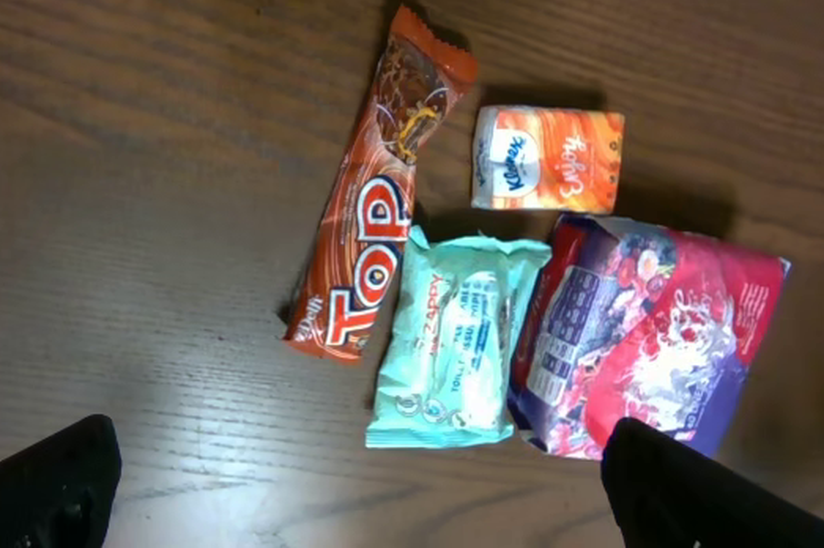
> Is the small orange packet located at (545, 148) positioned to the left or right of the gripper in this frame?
It's right for the small orange packet located at (545, 148).
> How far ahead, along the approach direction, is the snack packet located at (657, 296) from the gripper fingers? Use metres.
About 0.148 m.
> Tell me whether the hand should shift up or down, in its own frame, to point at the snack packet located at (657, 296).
In the gripper's own frame, the vertical direction toward the snack packet located at (657, 296) is down.
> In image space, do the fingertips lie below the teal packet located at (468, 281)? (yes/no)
Yes.
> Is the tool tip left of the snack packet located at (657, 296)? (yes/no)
yes
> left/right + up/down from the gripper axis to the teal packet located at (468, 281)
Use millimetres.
To line the gripper up with the teal packet located at (468, 281) in its own frame, it should move 56 mm right and 48 mm down.
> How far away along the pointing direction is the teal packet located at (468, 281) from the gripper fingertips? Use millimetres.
The teal packet located at (468, 281): 158 mm.
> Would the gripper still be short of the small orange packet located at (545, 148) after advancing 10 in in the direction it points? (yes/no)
no
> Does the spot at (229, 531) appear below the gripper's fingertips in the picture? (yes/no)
Yes.
